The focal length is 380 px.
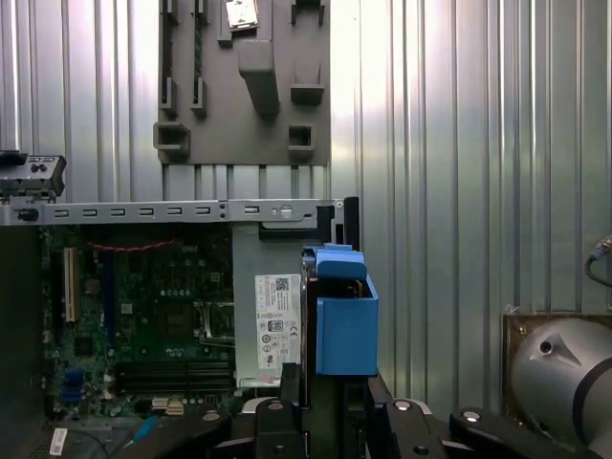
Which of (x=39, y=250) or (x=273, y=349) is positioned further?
(x=39, y=250)

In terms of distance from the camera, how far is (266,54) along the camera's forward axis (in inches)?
12.53

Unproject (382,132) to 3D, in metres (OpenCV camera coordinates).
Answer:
(0.095, -0.126, 0.465)

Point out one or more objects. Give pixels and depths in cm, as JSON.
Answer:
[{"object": "disk", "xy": [344, 325], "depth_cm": 12.5}]

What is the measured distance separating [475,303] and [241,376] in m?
0.312

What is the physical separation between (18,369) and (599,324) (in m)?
0.668

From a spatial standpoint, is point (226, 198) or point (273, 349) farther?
point (226, 198)

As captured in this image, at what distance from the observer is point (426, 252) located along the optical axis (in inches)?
18.46

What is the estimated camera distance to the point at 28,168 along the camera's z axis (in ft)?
1.084

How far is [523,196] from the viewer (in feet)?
1.542

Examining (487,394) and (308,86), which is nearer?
(308,86)

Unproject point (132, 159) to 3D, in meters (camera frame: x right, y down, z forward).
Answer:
(-0.211, -0.092, 0.457)

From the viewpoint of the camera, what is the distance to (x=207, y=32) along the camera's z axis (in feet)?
1.477

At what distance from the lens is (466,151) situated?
1.534 feet

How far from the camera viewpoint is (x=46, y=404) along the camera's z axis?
446 millimetres

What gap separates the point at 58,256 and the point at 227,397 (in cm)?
25.8

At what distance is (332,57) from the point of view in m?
0.462

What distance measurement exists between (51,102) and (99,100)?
0.192ft
